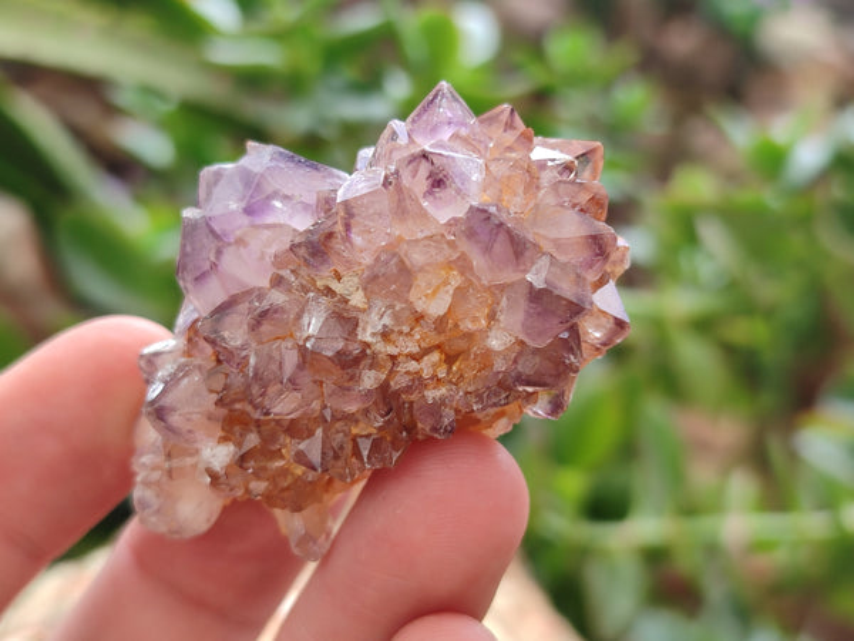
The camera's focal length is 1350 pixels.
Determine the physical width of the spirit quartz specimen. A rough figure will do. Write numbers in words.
three centimetres
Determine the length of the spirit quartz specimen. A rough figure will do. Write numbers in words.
five centimetres
